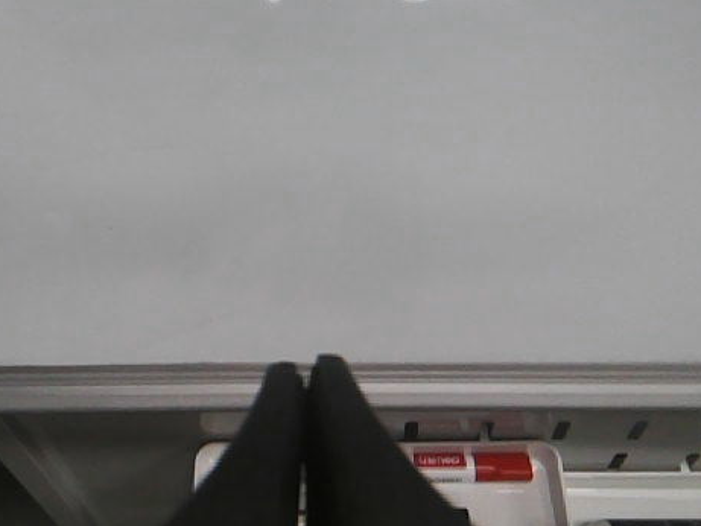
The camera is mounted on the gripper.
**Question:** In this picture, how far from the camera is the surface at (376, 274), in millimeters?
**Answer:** 281 millimeters

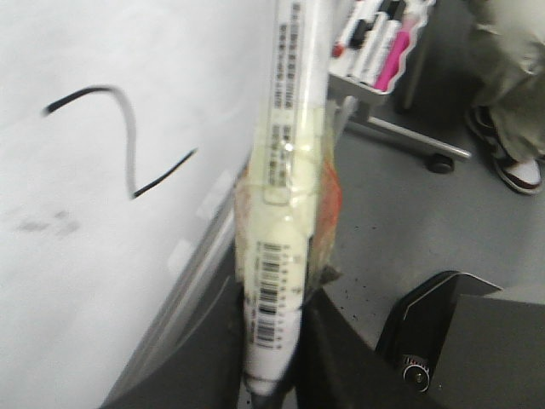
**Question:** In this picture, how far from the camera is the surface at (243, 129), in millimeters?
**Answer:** 266 millimeters

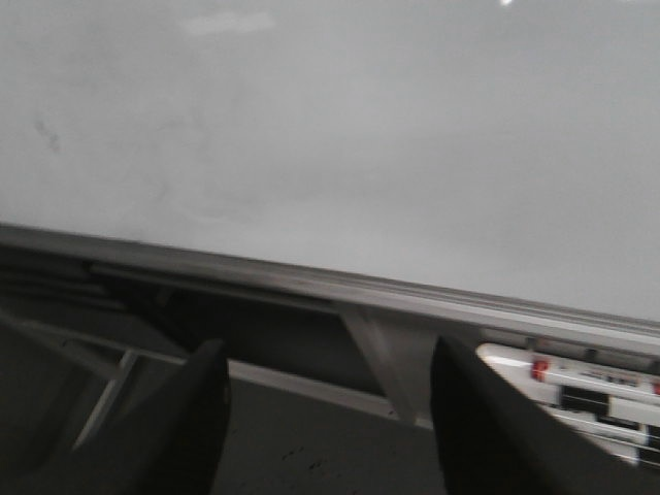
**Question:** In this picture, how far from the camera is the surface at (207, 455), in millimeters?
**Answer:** 96 millimeters

